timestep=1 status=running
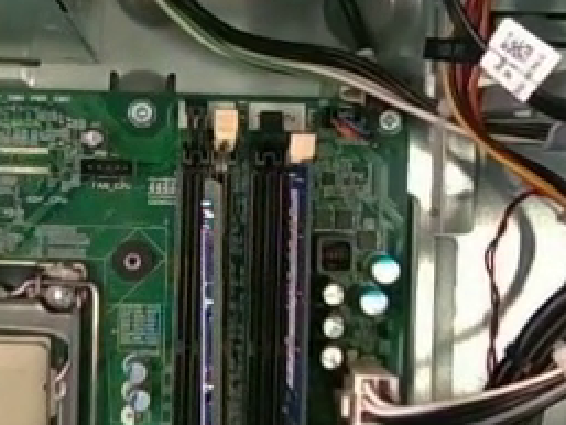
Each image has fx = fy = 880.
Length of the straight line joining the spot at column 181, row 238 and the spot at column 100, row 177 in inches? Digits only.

1.2

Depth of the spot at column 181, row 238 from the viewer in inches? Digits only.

9.8

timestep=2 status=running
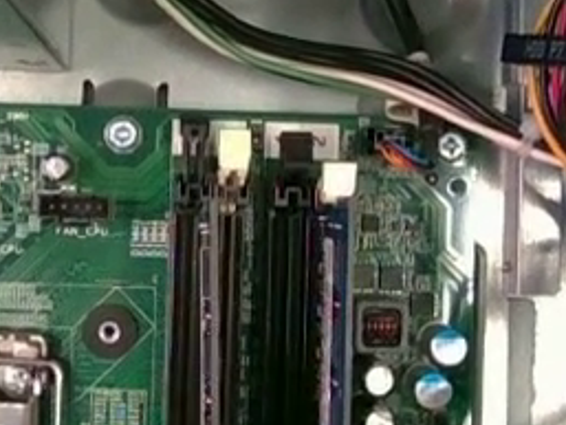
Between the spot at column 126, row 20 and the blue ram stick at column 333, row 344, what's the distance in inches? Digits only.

3.4

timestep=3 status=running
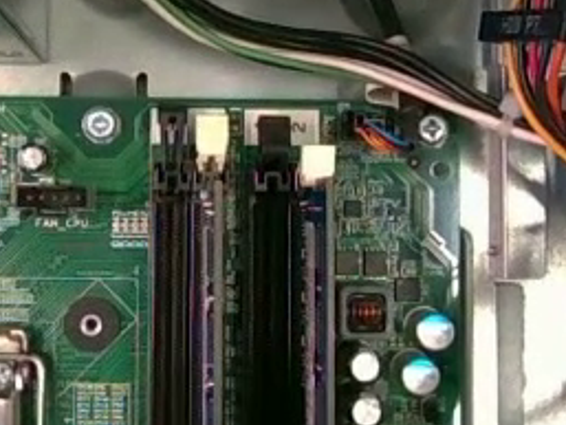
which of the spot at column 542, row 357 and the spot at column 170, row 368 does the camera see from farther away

spot at column 542, row 357

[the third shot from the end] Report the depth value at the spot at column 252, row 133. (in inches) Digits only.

9.9

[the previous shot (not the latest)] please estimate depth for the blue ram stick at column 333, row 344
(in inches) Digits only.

6.8

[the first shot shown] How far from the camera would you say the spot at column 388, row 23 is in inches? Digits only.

10.6

